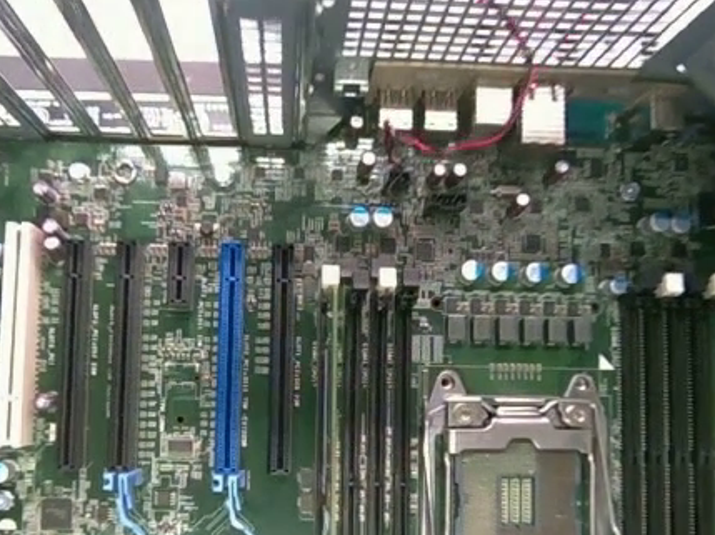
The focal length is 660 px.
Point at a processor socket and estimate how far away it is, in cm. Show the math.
Pixel: (520, 532)
Endpoints: (422, 498), (610, 503)
Span in pixels = √((610 - 422)² + (503 - 498)²) = 188 px
Real span ≈ 7.8 cm
Depth = focal length × real span / span in pixels = 660 × 7.8 / 188 = 27.4 cm
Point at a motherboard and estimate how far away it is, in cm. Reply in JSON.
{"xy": [439, 370], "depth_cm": 26.9}
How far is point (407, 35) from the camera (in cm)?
22.4
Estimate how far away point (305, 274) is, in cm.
26.9
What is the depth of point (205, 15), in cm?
17.9
